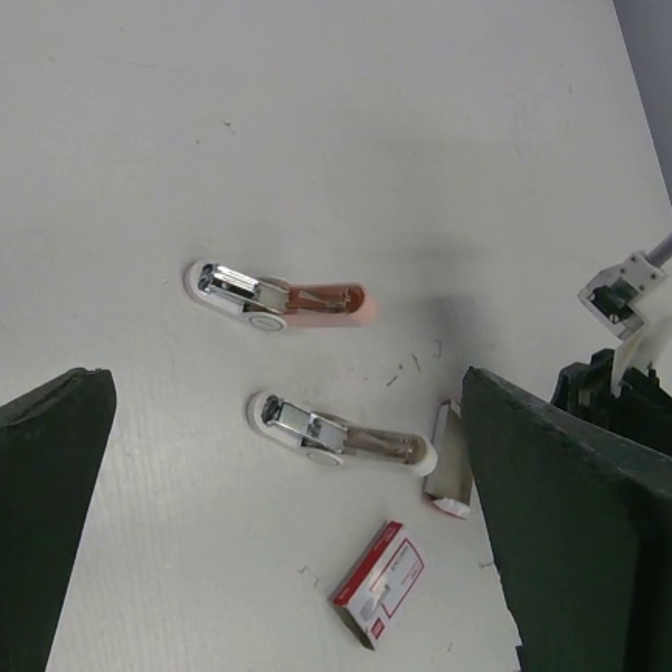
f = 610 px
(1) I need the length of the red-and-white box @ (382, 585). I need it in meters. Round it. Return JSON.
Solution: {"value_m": 0.07}
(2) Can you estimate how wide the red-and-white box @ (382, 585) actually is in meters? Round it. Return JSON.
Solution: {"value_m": 0.04}
